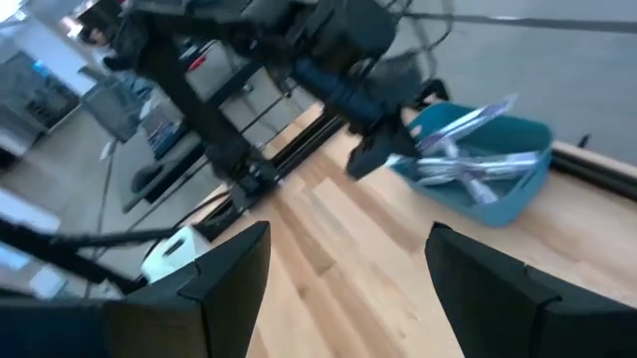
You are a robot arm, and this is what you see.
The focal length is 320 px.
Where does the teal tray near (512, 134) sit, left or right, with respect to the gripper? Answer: right
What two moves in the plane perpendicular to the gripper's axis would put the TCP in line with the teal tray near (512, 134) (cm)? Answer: 26.2 cm right; 4.2 cm down
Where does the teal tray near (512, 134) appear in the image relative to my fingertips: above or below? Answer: above
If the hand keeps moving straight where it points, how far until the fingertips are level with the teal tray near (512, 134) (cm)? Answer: 35.3 cm
